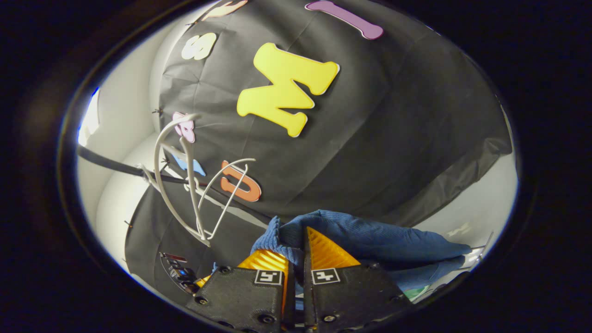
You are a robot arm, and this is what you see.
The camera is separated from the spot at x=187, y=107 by 56.2 centimetres.
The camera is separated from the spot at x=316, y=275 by 6.1 centimetres.
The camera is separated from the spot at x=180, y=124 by 64.4 centimetres.
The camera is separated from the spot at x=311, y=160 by 61.6 centimetres.
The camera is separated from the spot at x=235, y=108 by 53.0 centimetres.
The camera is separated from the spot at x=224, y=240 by 78.4 centimetres.
